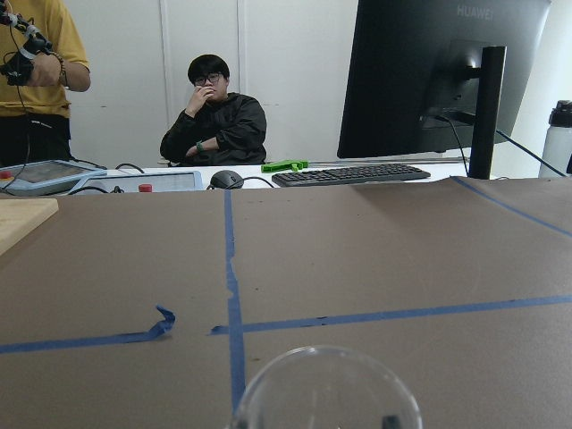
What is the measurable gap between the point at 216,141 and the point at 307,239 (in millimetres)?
1588

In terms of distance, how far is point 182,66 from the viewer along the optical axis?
2363 millimetres

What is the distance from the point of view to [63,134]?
1589 mm

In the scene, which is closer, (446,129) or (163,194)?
(163,194)

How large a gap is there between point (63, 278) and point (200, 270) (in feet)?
0.41

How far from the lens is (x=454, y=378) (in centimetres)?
25.7

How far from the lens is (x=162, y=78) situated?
7.736 ft

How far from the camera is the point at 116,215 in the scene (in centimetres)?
55.2

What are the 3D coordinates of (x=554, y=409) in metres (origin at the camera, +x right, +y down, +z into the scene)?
(0.152, 0.112, 0.233)

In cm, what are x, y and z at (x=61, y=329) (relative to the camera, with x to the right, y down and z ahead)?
(-16.7, 8.6, 30.5)

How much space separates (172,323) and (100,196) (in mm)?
402

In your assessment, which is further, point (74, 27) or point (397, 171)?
point (74, 27)

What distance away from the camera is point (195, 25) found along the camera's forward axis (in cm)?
231.6

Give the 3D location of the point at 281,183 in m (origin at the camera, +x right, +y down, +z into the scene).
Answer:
(-0.014, -0.078, 1.096)

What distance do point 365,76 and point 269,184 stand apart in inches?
18.29

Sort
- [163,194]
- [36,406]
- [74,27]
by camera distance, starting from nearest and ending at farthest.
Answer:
[36,406]
[163,194]
[74,27]

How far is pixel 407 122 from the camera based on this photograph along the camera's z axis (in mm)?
794

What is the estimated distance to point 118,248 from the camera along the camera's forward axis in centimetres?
44.8

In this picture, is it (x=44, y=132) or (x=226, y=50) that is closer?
(x=44, y=132)

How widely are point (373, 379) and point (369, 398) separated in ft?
0.05

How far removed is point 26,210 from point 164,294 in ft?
0.92

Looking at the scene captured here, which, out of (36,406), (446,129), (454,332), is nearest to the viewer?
(36,406)

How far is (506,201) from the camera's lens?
627mm
